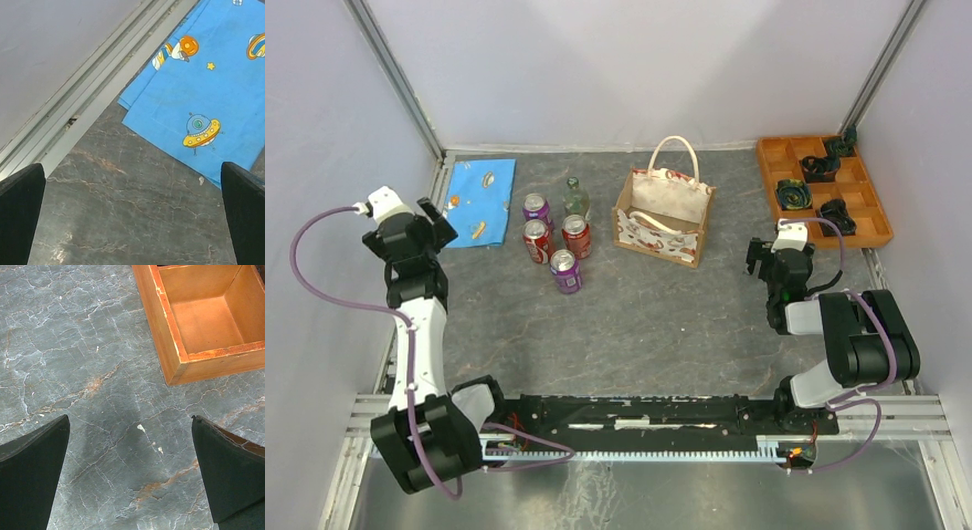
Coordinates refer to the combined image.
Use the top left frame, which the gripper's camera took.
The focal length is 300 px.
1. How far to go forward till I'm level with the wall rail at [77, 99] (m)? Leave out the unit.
0.196
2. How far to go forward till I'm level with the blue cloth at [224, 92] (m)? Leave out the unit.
0.214
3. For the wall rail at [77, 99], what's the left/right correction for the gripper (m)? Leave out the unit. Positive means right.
-0.071
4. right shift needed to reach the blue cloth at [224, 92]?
yes
